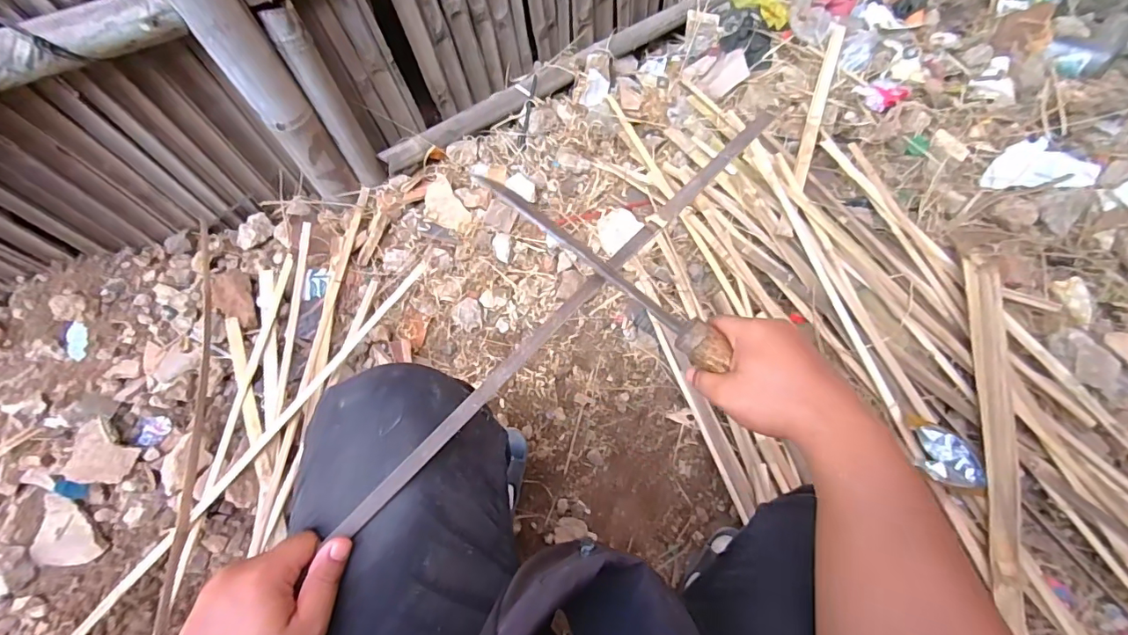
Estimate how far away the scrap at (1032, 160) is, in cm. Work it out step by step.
Edges: (983, 173), (1101, 170)
Actual size ≈ 21.2 cm
Apparent size = √((1101 − 983)² + (173 − 170)²) = 118 px
Focal length ≈ 500 px
Depth = focal length × actual size ÷ apparent size = 500 × 21.2 ÷ 118 = 89.8 cm
